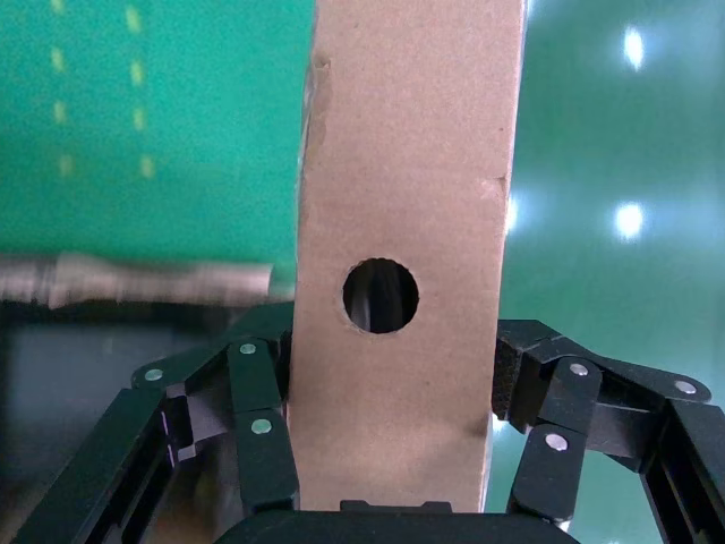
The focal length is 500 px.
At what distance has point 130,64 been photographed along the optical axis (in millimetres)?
526

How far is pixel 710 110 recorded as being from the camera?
0.941 meters

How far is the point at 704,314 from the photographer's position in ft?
3.155

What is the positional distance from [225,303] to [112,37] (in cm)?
31.3

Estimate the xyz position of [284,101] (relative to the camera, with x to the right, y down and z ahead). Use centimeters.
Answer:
(-9.7, -21.1, 61.1)

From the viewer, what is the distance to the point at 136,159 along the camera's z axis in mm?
530

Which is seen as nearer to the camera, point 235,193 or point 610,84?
point 235,193

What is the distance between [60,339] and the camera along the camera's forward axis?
510 mm

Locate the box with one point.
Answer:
(402,227)

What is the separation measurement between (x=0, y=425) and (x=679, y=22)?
1.185 metres

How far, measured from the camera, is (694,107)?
3.042 ft

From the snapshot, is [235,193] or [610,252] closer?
[235,193]

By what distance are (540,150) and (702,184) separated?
0.376m

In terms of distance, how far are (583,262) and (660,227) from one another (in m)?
0.189

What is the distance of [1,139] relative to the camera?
1.549 ft

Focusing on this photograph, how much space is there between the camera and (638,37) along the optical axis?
87.8 cm

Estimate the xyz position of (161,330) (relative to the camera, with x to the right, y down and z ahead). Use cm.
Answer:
(-23.0, 6.7, 55.4)
